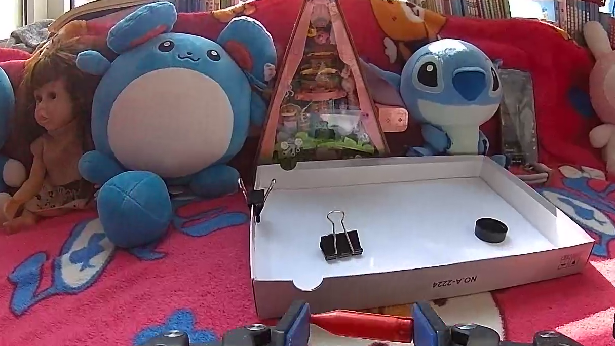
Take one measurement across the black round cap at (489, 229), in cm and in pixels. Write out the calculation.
Real size: about 3.3 cm
Edge pixels: (474, 226), (506, 234)
Size in the image = sqrt((506 - 474)^2 + (234 - 226)^2) = 33 px
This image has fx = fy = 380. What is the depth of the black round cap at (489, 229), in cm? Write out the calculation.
Depth = focal length * real size / size in the image = 380 * 3.3 / 33 = 38.0 cm
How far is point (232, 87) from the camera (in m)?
0.40
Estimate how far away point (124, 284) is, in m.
0.28
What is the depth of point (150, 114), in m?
0.35
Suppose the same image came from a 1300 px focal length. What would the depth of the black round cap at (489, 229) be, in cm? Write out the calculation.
Depth = focal length * real size / size in the image = 1300 * 3.3 / 33 = 130.0 cm
